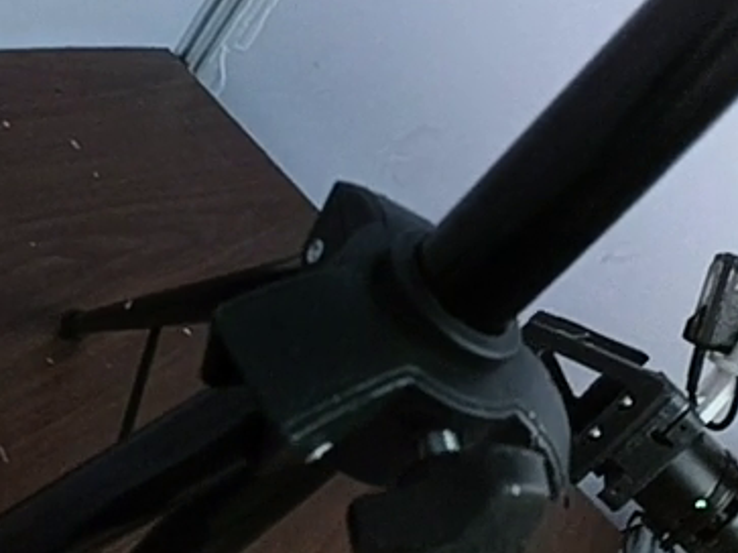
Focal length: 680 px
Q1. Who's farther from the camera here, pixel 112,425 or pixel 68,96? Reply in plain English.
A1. Pixel 68,96, by depth.

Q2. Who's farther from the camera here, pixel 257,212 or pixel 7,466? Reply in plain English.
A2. Pixel 257,212, by depth.

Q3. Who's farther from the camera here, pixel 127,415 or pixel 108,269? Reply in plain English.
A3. Pixel 108,269, by depth.

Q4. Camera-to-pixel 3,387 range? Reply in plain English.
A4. Roughly 0.329m.

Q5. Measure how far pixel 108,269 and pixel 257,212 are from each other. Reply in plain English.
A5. That's roughly 0.186m.

